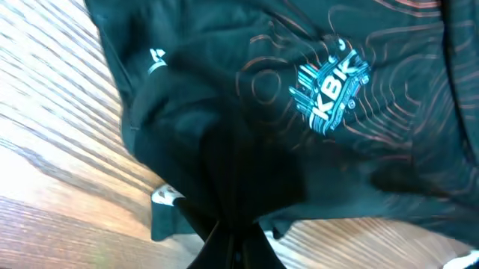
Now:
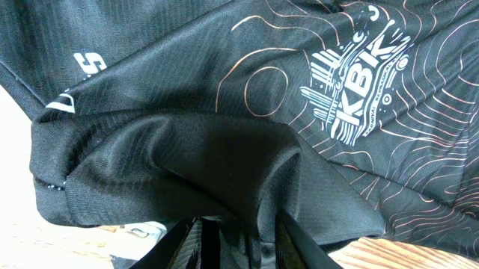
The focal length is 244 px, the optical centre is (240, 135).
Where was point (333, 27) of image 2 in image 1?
[313, 50]
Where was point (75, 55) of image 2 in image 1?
[151, 50]
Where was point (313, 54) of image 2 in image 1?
[300, 67]
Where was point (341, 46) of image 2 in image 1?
[320, 64]
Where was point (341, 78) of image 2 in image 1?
[319, 85]
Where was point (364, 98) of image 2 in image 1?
[334, 101]
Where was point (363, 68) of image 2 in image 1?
[335, 80]
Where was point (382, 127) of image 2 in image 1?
[345, 124]
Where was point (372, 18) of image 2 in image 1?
[340, 47]
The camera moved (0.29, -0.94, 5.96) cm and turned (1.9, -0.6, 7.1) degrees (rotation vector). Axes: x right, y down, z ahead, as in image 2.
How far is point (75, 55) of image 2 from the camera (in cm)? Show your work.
In image 1: (151, 50)
Lens distortion: small
Without the rotation = (151, 50) rotated by (-1.9, 0.6, -7.1) degrees = (146, 71)
Shift in x = 146 - 75 = 71 px
Pixels from centre = 146 - 240 = -94 px
Depth = (focal length * move right - pixels from centre * move ahead) / shift = (244 * 0.29 - (-94) * 5.96) / 71 = (70.76 - (-560.24)) / 71 = 631 / 71 = 8.9 cm
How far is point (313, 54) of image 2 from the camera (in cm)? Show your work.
In image 1: (300, 67)
Lens distortion: small
Without the rotation = (300, 67) rotated by (-1.9, 0.6, -7.1) degrees = (294, 68)
Shift in x = 294 - 313 = -19 px
Pixels from centre = 294 - 240 = 54 px
Depth = (focal length * move right - pixels from centre * move ahead) / shift = (244 * 0.29 - 54 * 5.96) / (-19) = (70.76 - 321.84) / (-19) = -251.08 / (-19) = 13.2 cm
